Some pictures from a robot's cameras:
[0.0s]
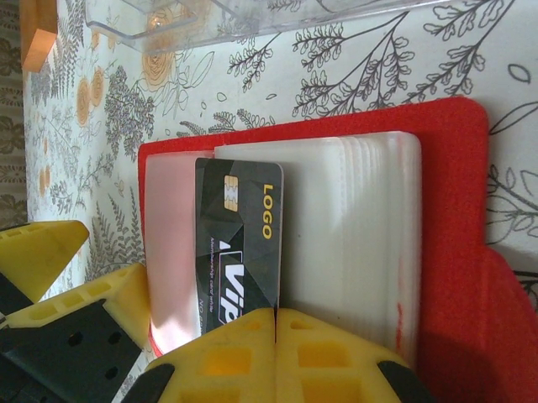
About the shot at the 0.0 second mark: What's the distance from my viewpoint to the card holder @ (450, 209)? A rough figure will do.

~3 inches.

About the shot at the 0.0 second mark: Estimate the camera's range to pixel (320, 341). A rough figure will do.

~3 inches.

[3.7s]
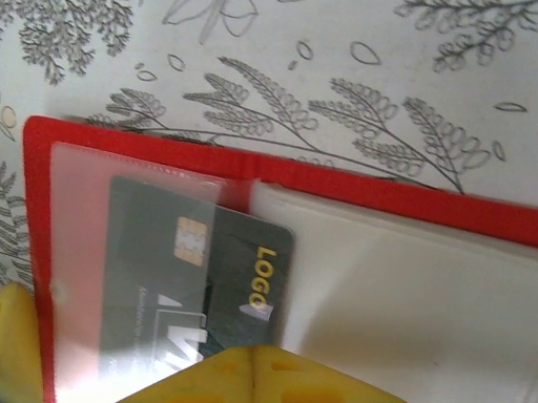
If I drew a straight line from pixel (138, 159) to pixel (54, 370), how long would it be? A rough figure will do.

~3 inches.

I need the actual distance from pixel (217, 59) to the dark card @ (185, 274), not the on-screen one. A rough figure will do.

~2 inches.

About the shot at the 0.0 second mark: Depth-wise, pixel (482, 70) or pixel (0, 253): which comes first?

Pixel (482, 70).

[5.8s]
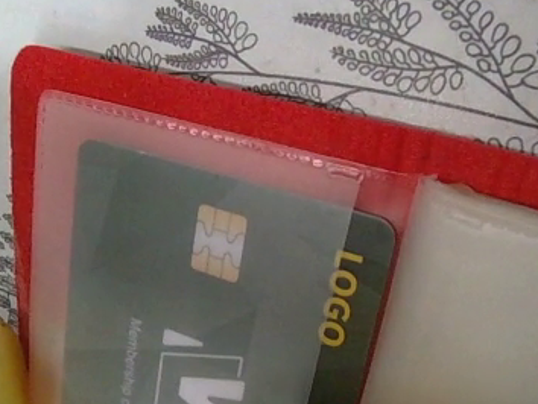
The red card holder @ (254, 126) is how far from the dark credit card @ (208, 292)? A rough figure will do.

~1 inch.

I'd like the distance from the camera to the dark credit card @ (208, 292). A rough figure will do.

~4 inches.

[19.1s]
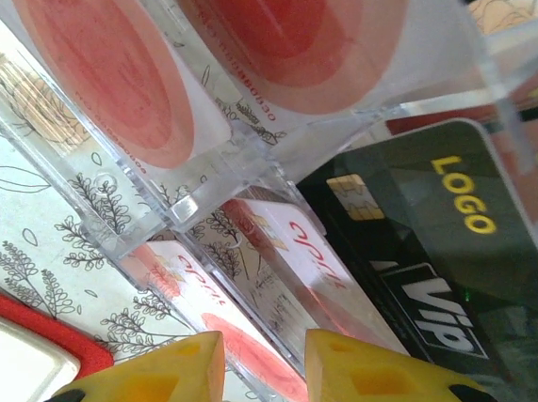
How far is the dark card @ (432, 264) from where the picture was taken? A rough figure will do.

~3 inches.

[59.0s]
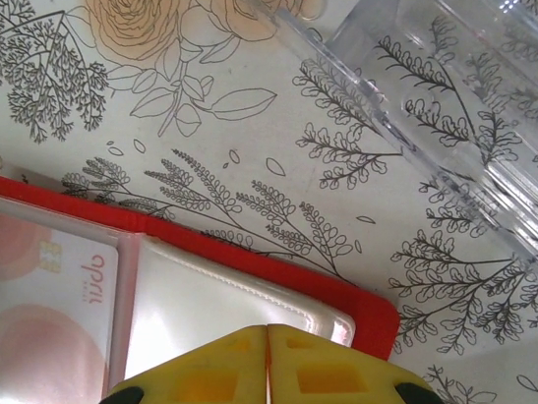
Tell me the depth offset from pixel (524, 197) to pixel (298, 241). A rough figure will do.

~1 inch.

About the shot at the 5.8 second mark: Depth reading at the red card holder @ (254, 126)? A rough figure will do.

~3 inches.

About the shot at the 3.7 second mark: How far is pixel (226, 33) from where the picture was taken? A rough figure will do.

~4 inches.

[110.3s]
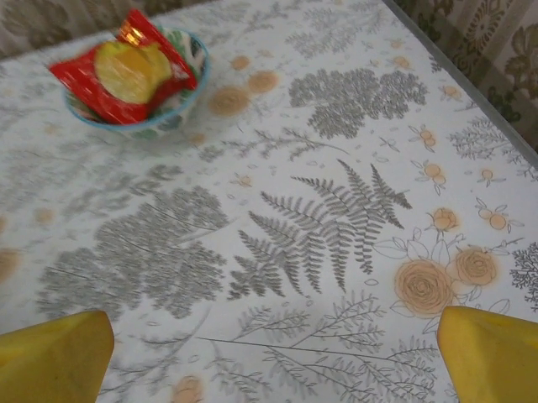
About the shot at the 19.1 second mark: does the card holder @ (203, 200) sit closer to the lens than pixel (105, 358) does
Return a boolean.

True

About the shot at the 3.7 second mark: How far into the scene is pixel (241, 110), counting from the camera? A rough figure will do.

~4 inches.

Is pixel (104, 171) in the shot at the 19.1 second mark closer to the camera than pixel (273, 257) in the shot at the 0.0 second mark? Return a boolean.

False

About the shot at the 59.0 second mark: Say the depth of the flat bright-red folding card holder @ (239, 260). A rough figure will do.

~5 inches.

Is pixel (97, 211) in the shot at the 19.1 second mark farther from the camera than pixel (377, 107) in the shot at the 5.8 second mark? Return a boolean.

True

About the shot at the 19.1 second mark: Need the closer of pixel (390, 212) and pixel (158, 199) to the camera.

Pixel (390, 212).

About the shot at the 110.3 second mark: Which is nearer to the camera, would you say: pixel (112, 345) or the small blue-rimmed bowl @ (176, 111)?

Pixel (112, 345).

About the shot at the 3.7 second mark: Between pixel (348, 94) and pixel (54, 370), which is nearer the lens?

Pixel (348, 94).

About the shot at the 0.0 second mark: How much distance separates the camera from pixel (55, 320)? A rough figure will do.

~5 inches.

